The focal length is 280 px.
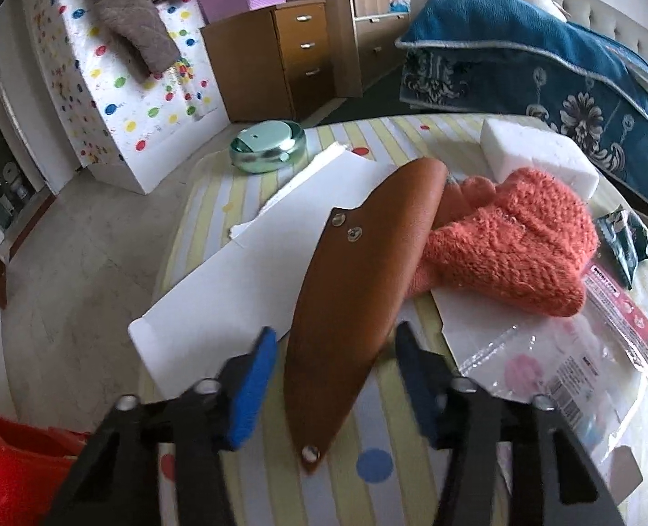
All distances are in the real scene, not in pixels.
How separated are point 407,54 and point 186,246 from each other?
19.11 inches

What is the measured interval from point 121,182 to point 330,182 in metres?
1.43

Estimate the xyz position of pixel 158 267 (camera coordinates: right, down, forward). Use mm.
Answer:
(-534, 14, 798)

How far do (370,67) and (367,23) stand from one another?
10.84 inches

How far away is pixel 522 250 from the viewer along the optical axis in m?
0.11

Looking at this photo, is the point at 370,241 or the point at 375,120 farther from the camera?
the point at 375,120

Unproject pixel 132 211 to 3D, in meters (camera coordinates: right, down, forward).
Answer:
(-0.854, -0.228, 1.034)

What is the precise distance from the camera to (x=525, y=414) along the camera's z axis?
0.191ft

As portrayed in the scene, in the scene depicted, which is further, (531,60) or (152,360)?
(531,60)

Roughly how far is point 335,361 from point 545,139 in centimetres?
24.7

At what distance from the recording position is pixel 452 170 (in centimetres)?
19.7

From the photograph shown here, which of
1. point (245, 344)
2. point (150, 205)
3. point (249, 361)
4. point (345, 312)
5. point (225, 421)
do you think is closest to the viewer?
point (225, 421)

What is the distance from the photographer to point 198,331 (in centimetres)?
14.1

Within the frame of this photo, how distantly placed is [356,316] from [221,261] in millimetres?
101

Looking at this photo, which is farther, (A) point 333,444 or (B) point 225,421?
(A) point 333,444

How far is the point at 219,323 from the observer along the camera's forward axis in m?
0.14

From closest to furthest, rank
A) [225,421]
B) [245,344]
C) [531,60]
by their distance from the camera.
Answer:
[225,421], [245,344], [531,60]

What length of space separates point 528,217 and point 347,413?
0.13 metres

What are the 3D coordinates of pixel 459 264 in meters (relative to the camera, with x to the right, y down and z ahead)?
(0.062, 0.001, 0.119)

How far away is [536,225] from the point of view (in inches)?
4.63

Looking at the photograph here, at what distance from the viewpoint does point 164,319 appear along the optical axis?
0.482 feet

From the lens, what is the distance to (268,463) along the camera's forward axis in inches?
3.83

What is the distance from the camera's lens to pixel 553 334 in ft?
0.35
